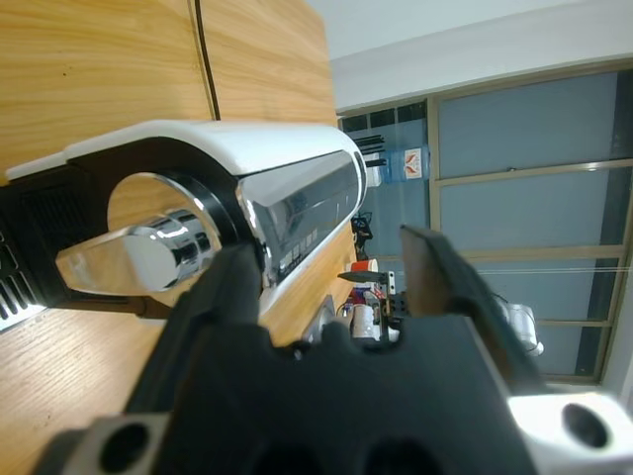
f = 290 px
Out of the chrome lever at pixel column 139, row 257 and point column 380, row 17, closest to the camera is the chrome lever at pixel column 139, row 257.
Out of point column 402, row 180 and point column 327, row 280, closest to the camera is point column 327, row 280.
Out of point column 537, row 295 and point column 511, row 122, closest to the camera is point column 511, row 122.
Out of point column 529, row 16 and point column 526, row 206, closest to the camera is point column 529, row 16.
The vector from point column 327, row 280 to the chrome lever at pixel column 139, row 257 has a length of sixty-nine centimetres.
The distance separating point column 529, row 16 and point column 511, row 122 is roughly forty-nine centimetres.
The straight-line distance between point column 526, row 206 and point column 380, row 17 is one hundred thirty-five centimetres.
